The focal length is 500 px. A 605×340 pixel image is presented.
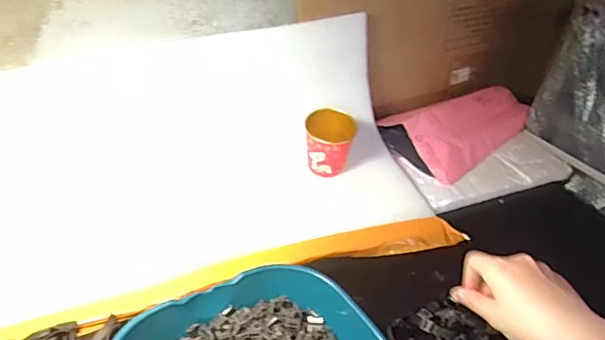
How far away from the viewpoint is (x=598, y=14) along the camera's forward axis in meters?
0.718

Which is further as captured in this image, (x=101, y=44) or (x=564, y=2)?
(x=564, y=2)

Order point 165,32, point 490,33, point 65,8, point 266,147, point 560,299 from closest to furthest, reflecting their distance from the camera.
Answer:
point 560,299
point 65,8
point 165,32
point 266,147
point 490,33

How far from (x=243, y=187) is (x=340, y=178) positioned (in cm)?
13.8

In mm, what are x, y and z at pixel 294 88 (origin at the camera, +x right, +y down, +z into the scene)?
(-10, -112, 683)

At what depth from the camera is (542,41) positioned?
100.8cm

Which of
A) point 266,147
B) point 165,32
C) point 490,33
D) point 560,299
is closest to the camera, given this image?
point 560,299

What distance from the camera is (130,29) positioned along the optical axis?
2.004ft

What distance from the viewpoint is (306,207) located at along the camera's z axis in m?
0.694

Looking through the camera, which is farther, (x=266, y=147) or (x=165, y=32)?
(x=266, y=147)

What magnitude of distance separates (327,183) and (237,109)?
0.527 feet

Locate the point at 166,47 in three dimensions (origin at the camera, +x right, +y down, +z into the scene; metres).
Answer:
(-0.175, -0.158, 0.639)

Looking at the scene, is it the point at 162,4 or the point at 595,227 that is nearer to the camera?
the point at 162,4

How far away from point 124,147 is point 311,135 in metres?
0.251

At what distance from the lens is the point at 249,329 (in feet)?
1.427

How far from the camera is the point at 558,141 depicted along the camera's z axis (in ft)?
2.622

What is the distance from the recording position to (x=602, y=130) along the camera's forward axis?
0.735 m

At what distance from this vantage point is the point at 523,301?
15.11 inches

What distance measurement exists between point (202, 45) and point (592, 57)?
0.567m

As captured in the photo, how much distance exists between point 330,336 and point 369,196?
258mm

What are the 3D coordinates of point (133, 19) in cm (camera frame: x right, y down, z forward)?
(-20.7, -18.4, 60.7)

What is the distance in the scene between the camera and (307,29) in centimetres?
66.3

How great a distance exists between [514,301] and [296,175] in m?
0.366
